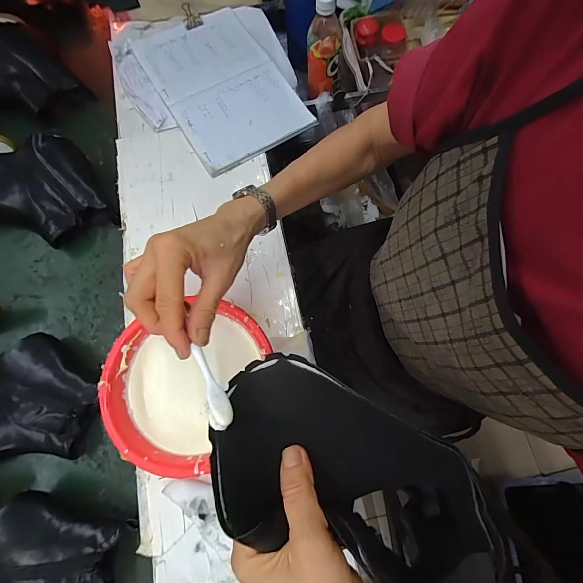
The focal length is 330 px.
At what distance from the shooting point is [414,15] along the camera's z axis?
642 millimetres

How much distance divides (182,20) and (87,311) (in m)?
0.552

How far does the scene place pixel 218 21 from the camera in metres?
0.612

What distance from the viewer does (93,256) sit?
0.531 meters

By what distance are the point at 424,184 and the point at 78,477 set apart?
0.557 meters

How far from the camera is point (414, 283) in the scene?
0.961 ft

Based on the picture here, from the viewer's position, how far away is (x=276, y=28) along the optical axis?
0.756 m

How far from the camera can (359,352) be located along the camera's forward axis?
19.99 inches

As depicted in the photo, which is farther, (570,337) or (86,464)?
(86,464)

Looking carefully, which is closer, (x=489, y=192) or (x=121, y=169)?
(x=489, y=192)

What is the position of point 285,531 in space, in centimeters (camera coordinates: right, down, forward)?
(-0.3, 16.0, 22.5)

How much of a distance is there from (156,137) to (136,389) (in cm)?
40.7

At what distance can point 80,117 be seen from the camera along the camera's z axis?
1.924 ft

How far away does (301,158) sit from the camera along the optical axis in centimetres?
37.0

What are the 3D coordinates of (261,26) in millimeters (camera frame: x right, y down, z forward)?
(-57, -519, 627)

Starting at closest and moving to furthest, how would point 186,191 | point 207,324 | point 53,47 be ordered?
1. point 207,324
2. point 186,191
3. point 53,47

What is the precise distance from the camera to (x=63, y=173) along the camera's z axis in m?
0.507

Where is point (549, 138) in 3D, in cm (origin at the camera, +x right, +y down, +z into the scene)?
(15.0, -8.9, 18.3)

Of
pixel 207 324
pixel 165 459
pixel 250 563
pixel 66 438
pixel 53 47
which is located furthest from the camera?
pixel 53 47

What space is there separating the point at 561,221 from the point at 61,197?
609mm

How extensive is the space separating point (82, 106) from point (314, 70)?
0.425m

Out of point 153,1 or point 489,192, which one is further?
point 153,1

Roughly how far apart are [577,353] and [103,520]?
51.8cm
